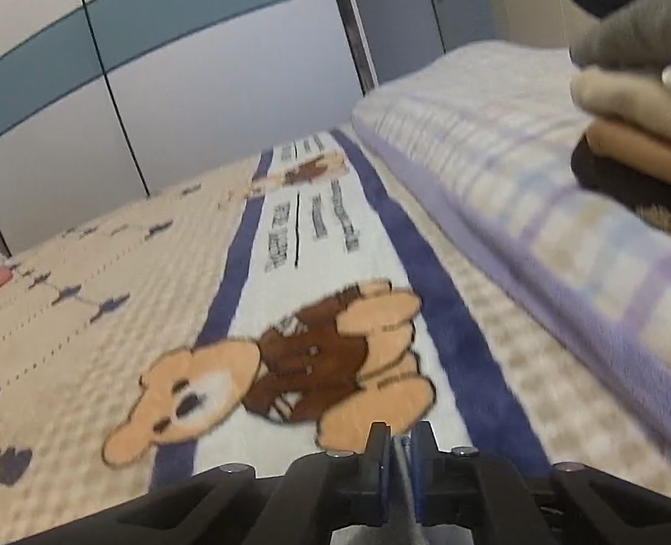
(1) how far away is pixel (112, 523) from the camera in this shot
[meters]
Solution: approx. 0.066 m
(2) I need the actual distance from pixel (554, 145) to pixel (30, 425), not the on-screen one. [meters]
Solution: approx. 0.497 m
(3) I want the one farther from the camera, pixel (520, 284) or pixel (30, 425).
Solution: pixel (30, 425)
